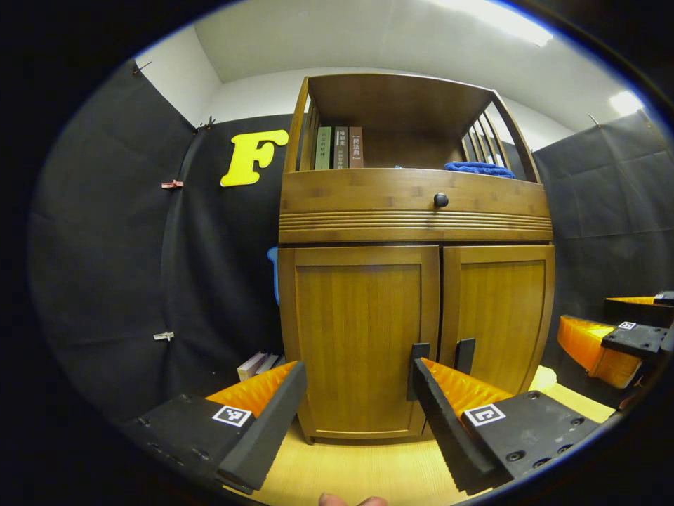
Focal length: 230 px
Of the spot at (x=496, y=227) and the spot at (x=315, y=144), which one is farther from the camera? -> the spot at (x=315, y=144)
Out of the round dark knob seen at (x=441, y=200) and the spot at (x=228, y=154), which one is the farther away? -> the spot at (x=228, y=154)
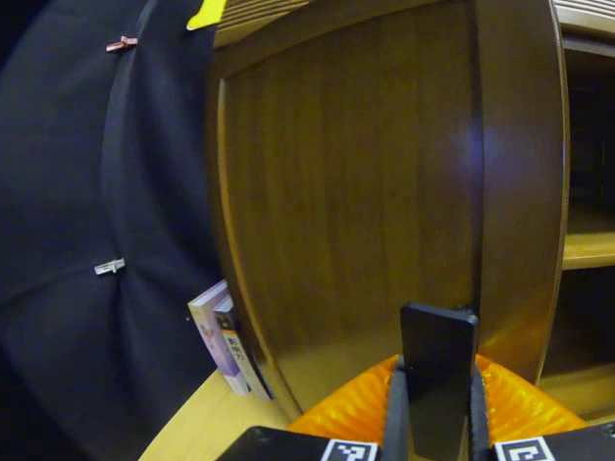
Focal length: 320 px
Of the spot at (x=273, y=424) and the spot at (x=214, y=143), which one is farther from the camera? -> the spot at (x=273, y=424)
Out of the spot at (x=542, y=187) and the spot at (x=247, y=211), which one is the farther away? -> the spot at (x=247, y=211)
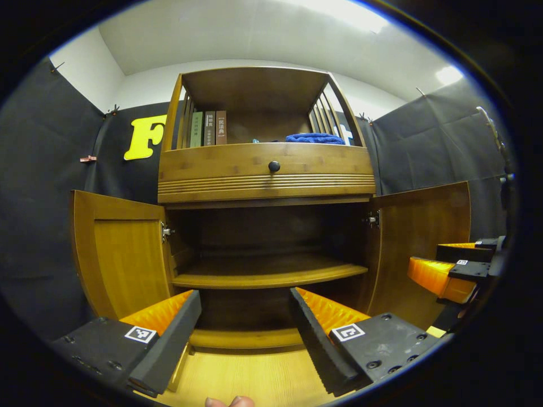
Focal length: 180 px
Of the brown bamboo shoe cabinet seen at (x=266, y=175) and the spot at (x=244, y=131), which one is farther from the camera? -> the spot at (x=244, y=131)
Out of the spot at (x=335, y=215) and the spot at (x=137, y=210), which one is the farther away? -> the spot at (x=335, y=215)
